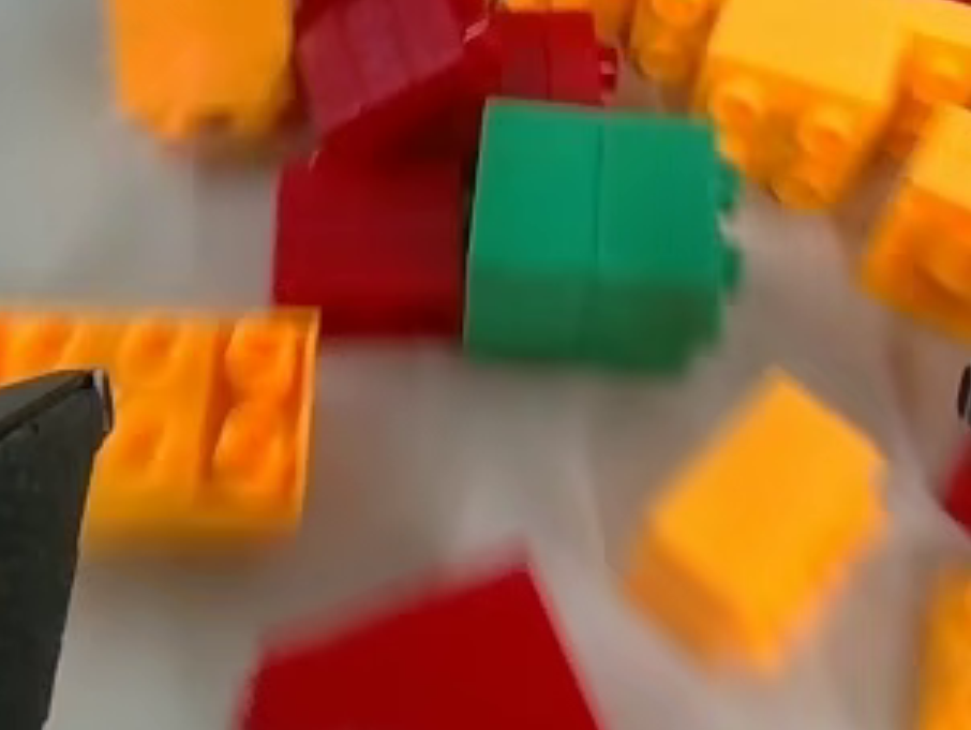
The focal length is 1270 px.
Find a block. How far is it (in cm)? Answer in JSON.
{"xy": [753, 532], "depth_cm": 16.1}
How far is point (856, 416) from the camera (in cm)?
19.6
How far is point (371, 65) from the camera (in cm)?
19.8
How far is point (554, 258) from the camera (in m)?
0.177
